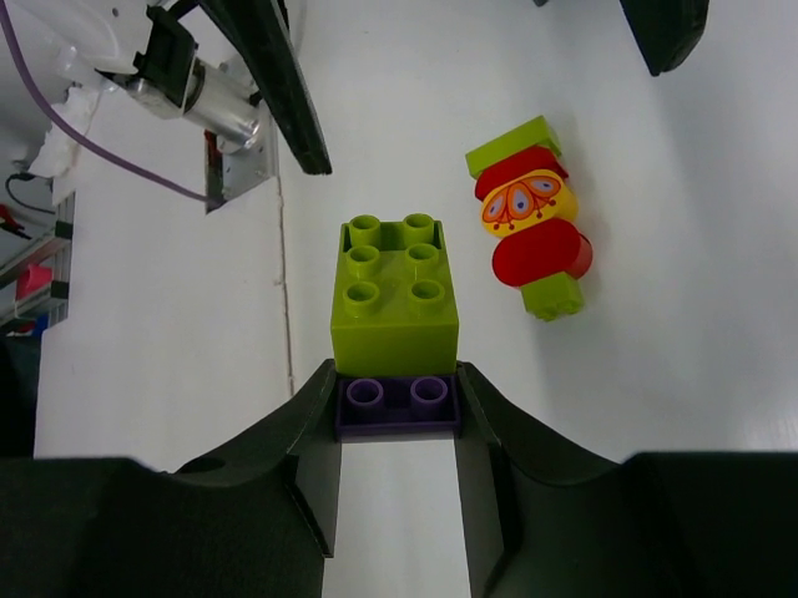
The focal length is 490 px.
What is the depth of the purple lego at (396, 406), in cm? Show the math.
True span ≈ 1.5 cm
Opposite edges: (396, 378), (398, 435)
Span in pixels = √((398 - 396)² + (435 - 378)²) = 57 px
Depth = focal length × true span / span in pixels = 490 × 1.5 / 57 = 12.9 cm
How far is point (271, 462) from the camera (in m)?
0.076
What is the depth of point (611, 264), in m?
0.333
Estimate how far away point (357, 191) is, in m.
0.477
